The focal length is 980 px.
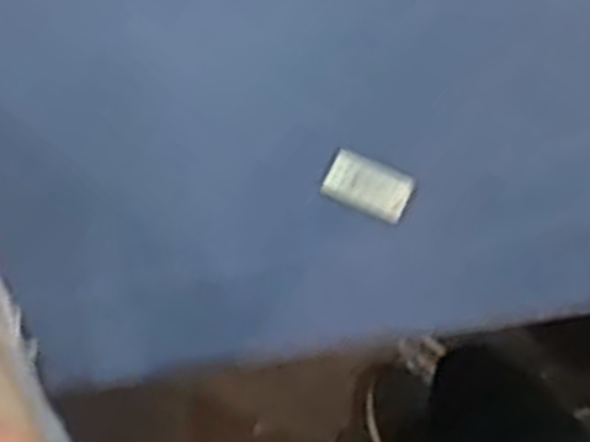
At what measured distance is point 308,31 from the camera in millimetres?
840

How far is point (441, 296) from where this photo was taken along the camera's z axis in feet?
2.494

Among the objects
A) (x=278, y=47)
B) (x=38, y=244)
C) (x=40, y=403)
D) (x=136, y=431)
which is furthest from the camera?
(x=136, y=431)

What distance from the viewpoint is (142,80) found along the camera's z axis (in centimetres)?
78.4

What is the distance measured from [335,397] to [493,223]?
2.359ft

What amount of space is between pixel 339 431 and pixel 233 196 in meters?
0.794

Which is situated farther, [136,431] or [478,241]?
[136,431]

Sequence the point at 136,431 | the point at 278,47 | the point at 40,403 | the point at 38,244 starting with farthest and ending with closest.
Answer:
1. the point at 136,431
2. the point at 278,47
3. the point at 38,244
4. the point at 40,403

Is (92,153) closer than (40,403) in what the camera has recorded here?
No

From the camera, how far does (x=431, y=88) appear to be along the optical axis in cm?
83.5

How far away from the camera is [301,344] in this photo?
746 mm

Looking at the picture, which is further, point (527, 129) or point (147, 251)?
point (527, 129)

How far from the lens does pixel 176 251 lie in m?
0.734

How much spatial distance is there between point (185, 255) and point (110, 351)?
0.092 meters

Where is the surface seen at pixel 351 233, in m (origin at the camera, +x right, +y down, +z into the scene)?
(0.041, 0.010, 0.761)

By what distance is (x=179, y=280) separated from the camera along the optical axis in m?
0.730

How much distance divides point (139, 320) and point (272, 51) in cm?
25.1

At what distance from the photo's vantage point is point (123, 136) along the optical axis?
75.6cm

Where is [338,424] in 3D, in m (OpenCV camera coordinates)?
(0.061, 0.299, 1.465)

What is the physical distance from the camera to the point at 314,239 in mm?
755

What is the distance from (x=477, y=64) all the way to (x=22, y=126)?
37.5 centimetres

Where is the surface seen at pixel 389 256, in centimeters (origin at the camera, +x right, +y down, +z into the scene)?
(6.9, 2.7, 76.3)

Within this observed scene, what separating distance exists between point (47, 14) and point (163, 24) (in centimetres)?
9.7
